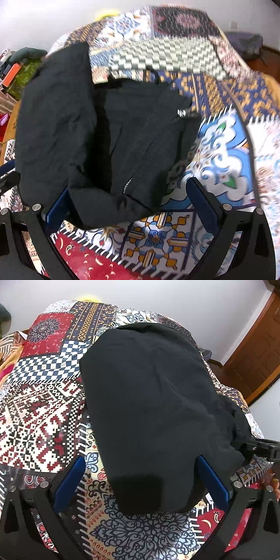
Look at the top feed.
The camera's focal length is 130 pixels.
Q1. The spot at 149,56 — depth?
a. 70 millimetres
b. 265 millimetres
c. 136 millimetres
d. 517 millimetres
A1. b

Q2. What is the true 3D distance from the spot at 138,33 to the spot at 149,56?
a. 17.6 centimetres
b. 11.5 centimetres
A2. a

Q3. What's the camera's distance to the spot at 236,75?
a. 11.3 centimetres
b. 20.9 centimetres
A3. b

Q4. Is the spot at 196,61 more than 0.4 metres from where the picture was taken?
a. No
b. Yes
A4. a

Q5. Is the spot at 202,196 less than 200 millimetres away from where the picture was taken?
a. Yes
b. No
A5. a

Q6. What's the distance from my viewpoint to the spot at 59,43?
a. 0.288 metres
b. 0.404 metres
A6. b

